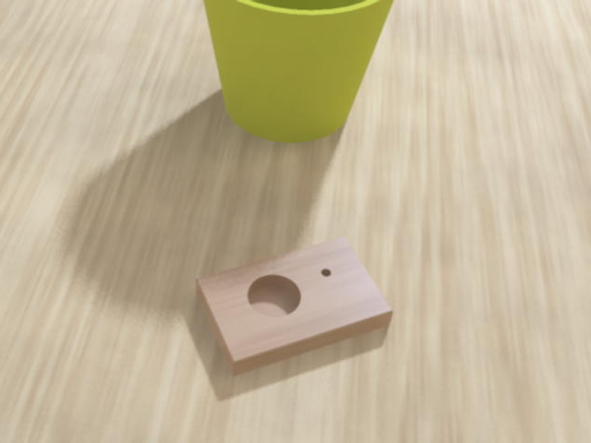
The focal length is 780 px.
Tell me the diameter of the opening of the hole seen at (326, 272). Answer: 4 mm
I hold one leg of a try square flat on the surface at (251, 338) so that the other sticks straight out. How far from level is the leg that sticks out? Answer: 90 degrees
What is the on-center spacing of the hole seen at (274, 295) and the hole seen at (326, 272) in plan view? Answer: 24 mm
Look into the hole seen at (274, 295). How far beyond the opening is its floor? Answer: 7 mm
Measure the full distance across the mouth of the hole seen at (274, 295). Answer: 20 mm
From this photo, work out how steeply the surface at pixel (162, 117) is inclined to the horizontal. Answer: 0 degrees
